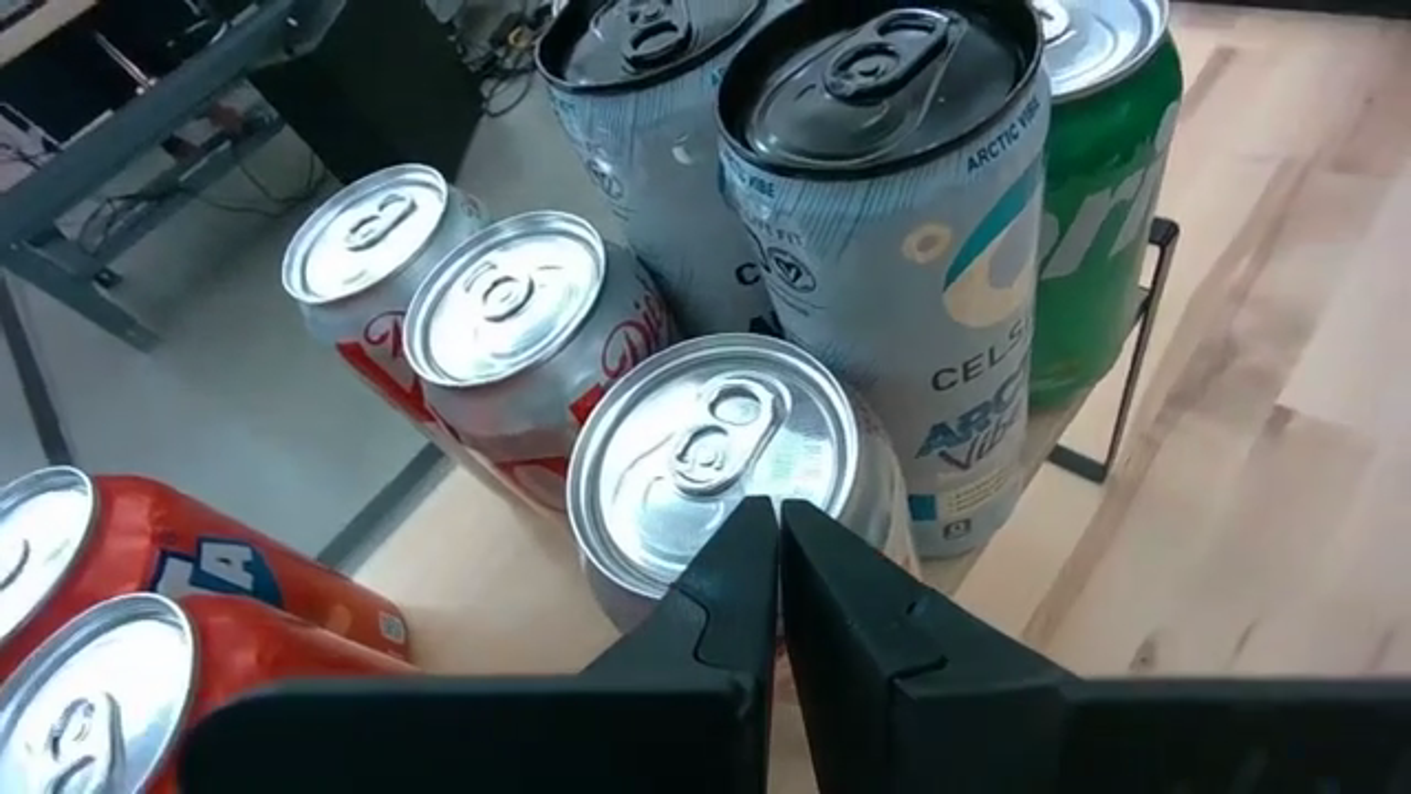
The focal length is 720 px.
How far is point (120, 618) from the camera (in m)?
0.149
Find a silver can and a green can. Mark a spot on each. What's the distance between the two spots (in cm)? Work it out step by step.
Silver can: at (536, 318), depth ≈ 16.2 cm
Green can: at (1110, 51), depth ≈ 14.9 cm
Difference in the image plane ≈ 13.6 cm
Depth difference = 16.2 − 14.9 = 1.3 cm
Straight-line distance = √(difference in the image plane² + depth difference²) = √(13.6² + 1.3²) = 13.7 cm
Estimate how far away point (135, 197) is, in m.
2.337
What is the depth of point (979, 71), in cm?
11.1
